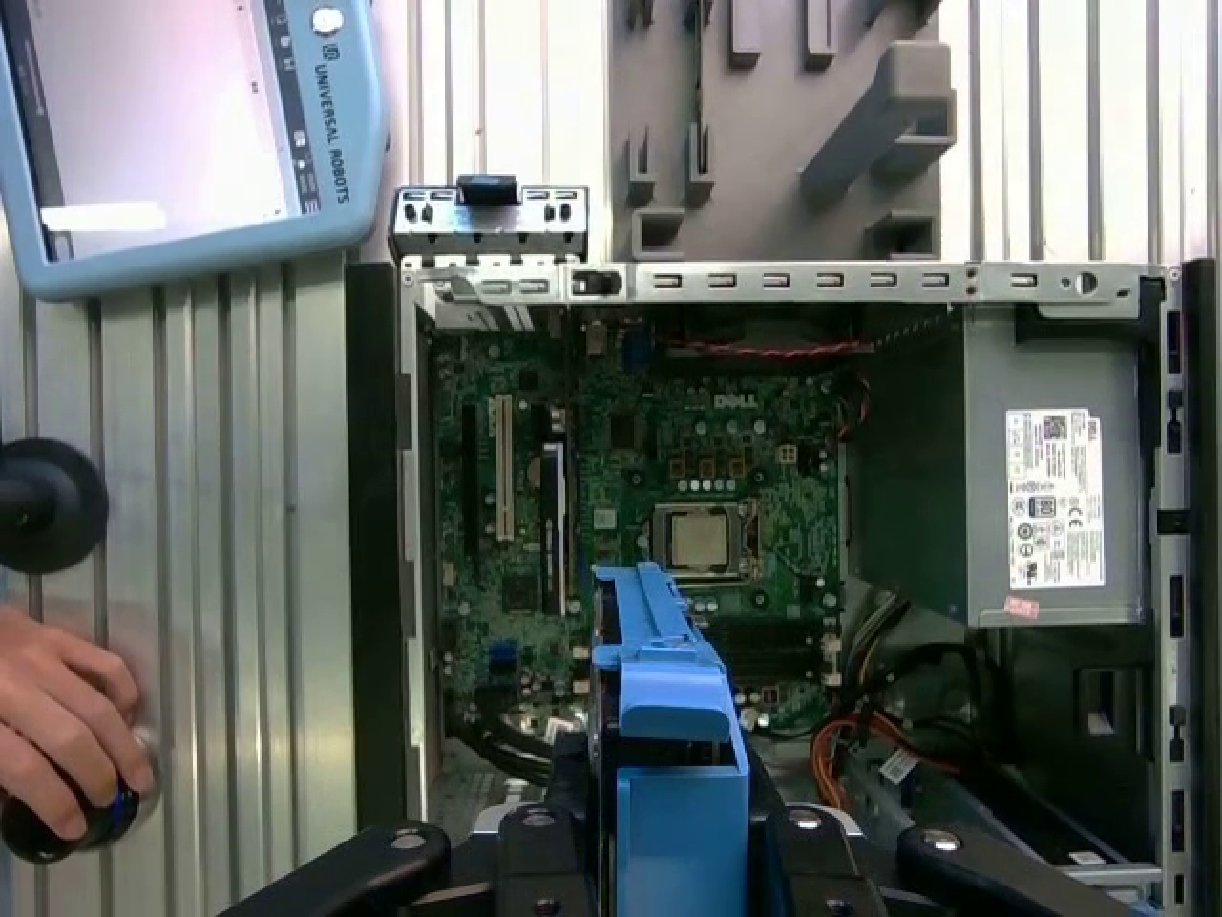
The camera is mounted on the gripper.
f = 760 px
the grey power supply at pixel (1043, 478) breadth:
5.8 in.
camera-nearest of the grey power supply at pixel (1043, 478) and the tablet at pixel (174, 134):
The grey power supply.
